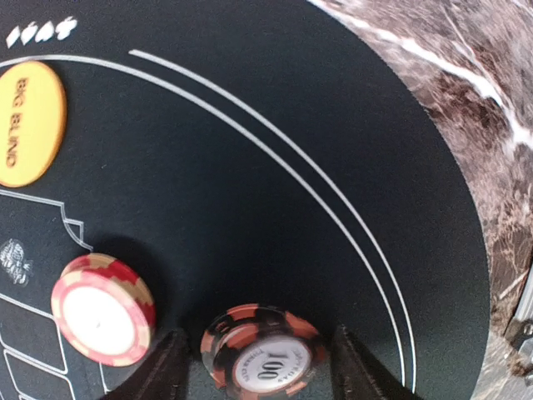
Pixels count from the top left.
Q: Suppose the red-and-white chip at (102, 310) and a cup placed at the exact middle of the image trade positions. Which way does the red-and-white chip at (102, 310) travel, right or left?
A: right
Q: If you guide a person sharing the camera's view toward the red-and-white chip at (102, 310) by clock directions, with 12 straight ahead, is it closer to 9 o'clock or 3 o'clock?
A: 9 o'clock
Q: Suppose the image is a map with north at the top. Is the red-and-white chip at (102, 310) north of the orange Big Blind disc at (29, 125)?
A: no
